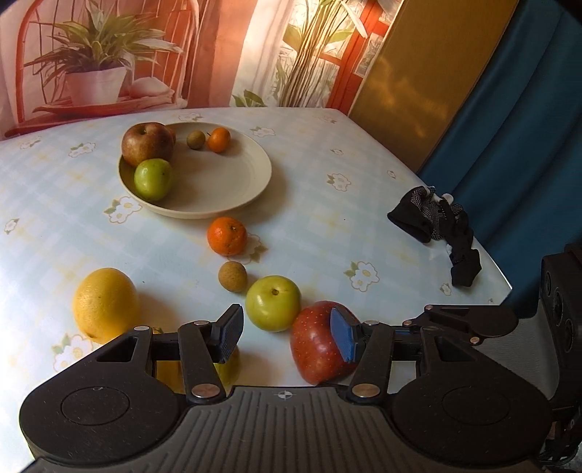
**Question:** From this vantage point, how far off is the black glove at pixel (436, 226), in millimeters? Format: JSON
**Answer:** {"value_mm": 393}

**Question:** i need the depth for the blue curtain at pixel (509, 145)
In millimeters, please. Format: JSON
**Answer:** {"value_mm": 481}

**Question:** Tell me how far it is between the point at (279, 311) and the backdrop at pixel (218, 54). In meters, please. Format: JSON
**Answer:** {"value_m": 0.563}

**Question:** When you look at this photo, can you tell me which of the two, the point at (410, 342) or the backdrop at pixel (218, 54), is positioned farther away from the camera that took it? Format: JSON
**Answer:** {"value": "backdrop at pixel (218, 54)"}

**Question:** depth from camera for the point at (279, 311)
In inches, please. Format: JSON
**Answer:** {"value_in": 8.3}

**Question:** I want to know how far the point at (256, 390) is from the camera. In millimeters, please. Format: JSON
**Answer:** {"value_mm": 61}

